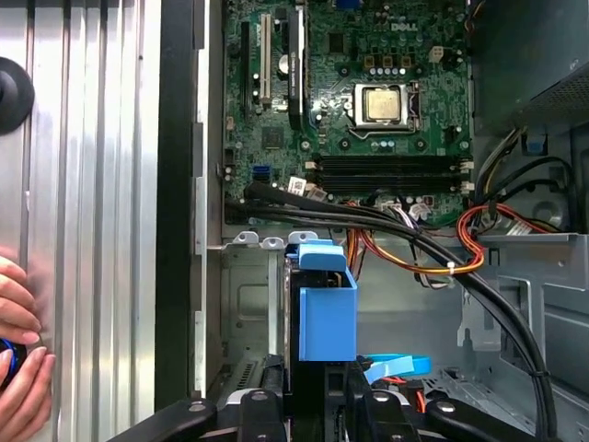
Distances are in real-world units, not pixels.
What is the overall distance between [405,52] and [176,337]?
13.25 inches

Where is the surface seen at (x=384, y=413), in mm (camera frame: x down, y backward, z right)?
(51, -98, 24)

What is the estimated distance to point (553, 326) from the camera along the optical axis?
0.792 feet

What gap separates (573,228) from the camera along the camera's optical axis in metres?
0.350

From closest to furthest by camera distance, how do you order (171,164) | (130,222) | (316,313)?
(316,313)
(171,164)
(130,222)

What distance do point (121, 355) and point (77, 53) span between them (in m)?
0.323

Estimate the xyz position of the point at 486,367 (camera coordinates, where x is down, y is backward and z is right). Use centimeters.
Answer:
(13.1, -33.3, 17.7)

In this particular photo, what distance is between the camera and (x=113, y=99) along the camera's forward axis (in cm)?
38.3

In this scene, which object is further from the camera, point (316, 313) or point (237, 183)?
point (237, 183)

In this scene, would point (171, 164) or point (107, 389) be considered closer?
point (171, 164)

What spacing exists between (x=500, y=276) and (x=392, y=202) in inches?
4.36

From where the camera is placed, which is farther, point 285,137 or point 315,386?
point 285,137

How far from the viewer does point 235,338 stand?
361 mm

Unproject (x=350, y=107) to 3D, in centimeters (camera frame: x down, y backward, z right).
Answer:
(-11.7, -35.9, 5.5)

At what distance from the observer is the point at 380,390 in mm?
112

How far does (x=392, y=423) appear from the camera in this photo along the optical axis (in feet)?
0.303

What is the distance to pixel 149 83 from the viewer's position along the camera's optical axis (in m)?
0.385

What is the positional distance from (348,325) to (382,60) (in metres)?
0.317

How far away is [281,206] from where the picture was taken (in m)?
0.292

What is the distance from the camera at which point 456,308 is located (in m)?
0.366

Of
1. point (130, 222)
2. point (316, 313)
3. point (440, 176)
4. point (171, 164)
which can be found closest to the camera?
point (316, 313)

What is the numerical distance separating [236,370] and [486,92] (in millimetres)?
353

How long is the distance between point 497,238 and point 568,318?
3.55 inches
